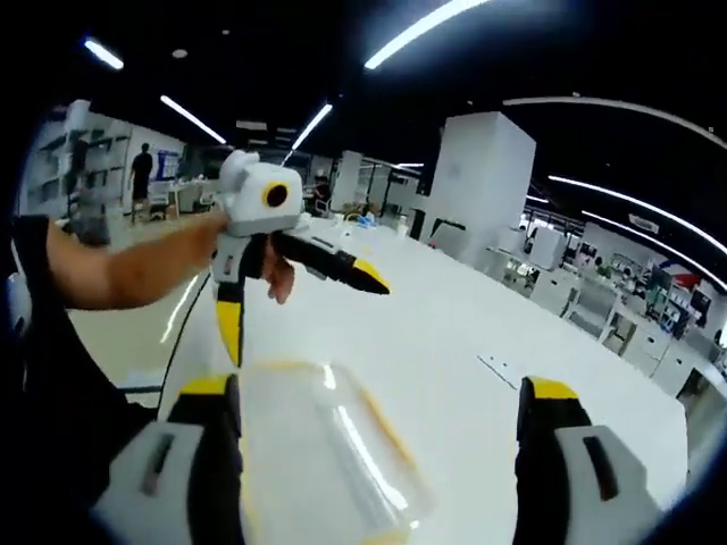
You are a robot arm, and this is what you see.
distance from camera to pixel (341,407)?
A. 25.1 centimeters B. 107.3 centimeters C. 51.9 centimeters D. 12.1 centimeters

A. 25.1 centimeters

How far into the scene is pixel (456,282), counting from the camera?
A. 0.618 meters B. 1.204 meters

A. 0.618 meters

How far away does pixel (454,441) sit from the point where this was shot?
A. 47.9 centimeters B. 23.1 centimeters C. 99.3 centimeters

B. 23.1 centimeters

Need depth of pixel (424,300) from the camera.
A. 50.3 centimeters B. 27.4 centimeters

A. 50.3 centimeters

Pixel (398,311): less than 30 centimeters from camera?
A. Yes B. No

B. No

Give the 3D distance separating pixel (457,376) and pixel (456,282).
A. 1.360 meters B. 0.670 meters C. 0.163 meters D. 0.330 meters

D. 0.330 meters

